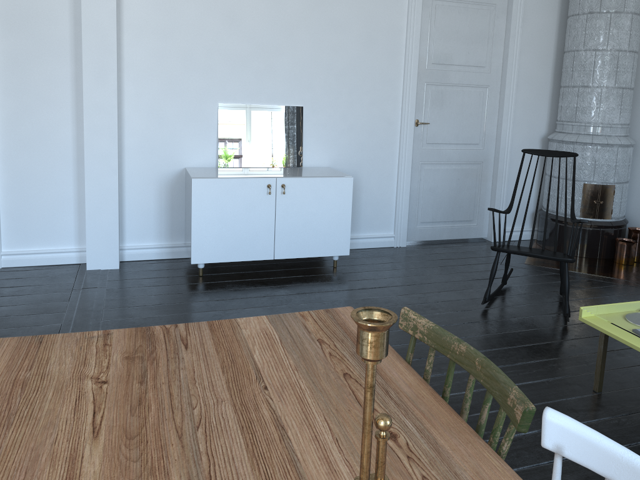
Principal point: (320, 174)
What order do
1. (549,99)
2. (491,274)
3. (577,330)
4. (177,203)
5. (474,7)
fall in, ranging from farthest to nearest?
(549,99), (474,7), (177,203), (491,274), (577,330)

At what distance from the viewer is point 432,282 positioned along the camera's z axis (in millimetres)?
4073

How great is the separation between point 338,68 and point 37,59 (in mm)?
2269

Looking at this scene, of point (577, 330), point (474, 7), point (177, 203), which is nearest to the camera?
point (577, 330)

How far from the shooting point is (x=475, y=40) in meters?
5.03

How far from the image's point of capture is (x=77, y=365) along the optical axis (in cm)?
125

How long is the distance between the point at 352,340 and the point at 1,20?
3602mm

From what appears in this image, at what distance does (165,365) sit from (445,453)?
65 centimetres

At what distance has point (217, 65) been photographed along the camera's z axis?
169 inches

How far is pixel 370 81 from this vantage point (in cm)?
471

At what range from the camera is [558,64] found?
208 inches

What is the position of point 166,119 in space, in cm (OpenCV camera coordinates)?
(-118, -42, 423)

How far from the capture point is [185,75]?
4224 mm

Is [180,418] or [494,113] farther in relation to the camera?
[494,113]

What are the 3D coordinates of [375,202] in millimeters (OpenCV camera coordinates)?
(498, 253, 4898)

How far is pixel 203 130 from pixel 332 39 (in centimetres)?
130

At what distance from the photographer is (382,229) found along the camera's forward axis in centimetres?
496

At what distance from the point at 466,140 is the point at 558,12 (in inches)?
58.9

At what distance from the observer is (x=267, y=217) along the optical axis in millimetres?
4012

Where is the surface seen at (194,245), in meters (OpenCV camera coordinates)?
(-0.89, 0.50, 3.88)

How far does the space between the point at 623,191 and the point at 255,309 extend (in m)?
3.49

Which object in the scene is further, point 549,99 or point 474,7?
point 549,99

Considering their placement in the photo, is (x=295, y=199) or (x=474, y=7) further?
(x=474, y=7)
